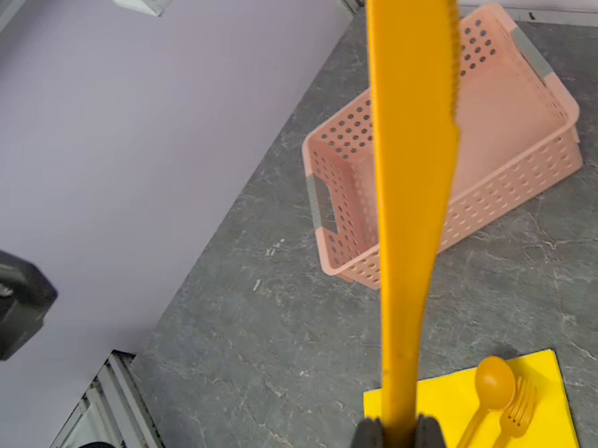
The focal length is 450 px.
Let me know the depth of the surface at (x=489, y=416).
0.39 m.
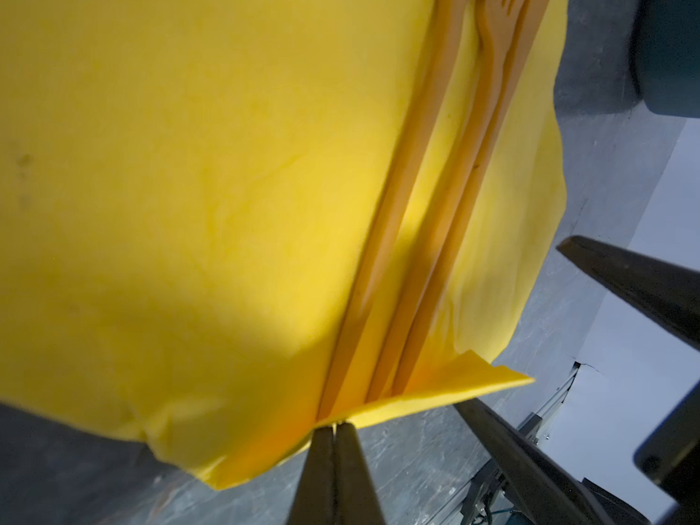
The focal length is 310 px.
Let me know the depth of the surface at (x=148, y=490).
0.08 m.
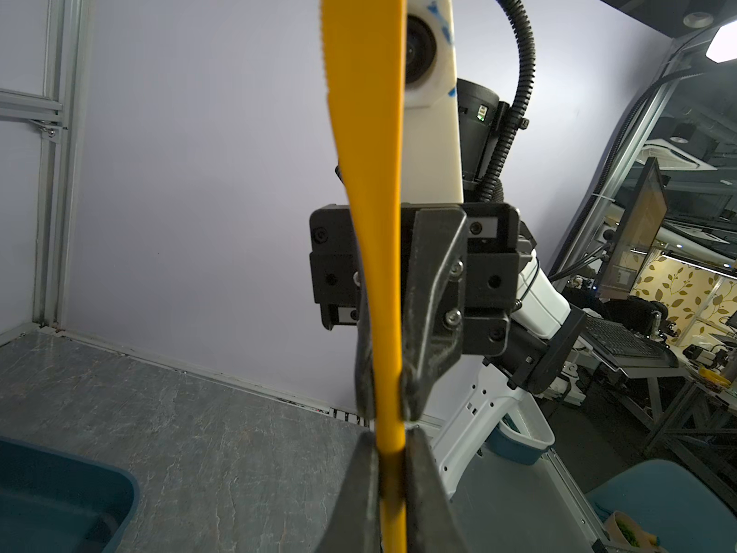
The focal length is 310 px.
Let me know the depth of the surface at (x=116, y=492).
0.42 m.
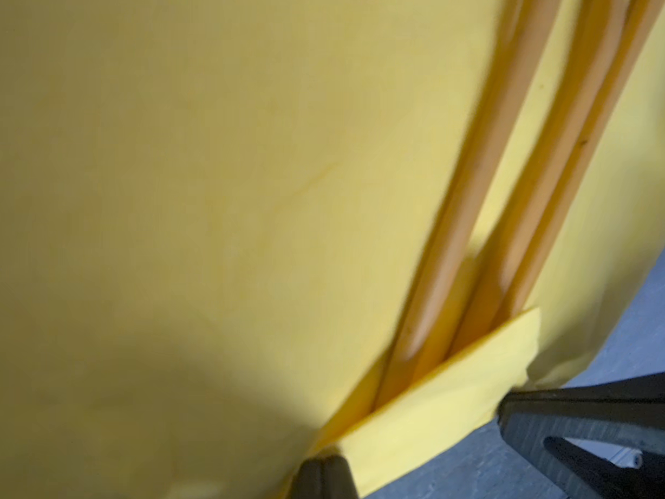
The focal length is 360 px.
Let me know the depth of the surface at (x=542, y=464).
0.14 m.
